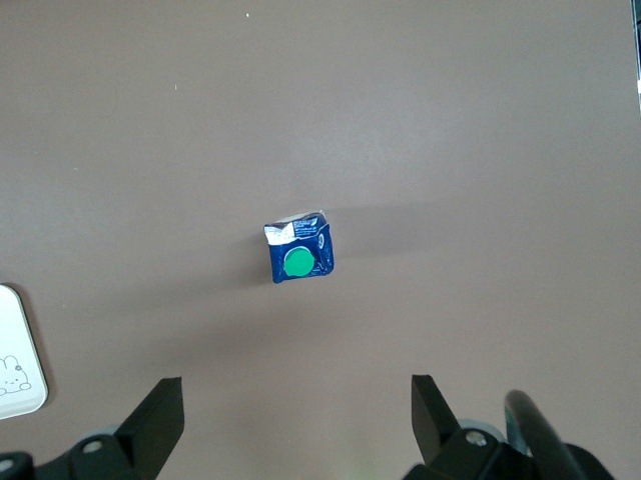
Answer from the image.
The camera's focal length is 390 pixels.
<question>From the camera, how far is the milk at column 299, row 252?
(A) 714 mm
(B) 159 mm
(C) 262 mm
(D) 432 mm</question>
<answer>D</answer>
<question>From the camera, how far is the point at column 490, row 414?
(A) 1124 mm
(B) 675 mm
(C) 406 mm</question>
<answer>B</answer>
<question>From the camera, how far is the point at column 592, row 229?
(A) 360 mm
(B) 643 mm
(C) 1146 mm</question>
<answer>B</answer>
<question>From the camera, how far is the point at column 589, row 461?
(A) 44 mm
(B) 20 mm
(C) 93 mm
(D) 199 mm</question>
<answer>C</answer>
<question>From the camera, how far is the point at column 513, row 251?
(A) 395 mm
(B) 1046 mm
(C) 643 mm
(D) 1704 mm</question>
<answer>C</answer>
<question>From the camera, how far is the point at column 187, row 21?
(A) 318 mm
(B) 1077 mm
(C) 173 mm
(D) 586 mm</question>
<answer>D</answer>
